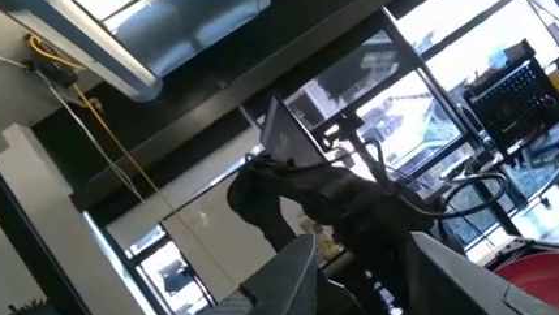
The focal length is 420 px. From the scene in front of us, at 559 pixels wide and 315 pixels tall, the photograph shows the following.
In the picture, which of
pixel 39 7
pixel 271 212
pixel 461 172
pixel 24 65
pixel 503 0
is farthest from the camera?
pixel 503 0

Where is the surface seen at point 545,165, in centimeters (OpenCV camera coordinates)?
(215.1, 6.4, 320.5)

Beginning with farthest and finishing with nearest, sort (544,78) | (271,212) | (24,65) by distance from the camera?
(24,65)
(544,78)
(271,212)

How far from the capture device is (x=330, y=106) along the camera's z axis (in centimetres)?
358.2

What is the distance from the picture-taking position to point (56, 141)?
360.5cm

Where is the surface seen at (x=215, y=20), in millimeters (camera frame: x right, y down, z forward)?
(-438, -966, 3092)

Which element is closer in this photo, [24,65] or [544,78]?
[544,78]

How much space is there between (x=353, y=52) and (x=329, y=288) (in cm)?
310.8

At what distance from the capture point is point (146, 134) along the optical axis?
3.56m

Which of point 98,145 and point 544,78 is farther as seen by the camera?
point 98,145

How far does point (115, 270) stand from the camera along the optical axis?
337.7cm

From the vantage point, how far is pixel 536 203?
319.7 centimetres

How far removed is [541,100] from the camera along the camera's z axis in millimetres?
2206

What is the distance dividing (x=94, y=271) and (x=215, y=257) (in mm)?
912

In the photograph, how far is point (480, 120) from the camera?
226.8 cm

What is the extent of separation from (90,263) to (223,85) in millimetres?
1735

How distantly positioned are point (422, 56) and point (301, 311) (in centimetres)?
375.4

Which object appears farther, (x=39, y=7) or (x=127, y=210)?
(x=127, y=210)

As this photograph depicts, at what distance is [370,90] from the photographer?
3551 millimetres

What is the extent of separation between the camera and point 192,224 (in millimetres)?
3555

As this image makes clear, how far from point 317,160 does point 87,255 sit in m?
2.75

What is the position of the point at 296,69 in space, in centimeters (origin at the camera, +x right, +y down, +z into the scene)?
(15.3, -73.6, 360.3)

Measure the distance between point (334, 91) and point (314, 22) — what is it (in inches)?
22.93
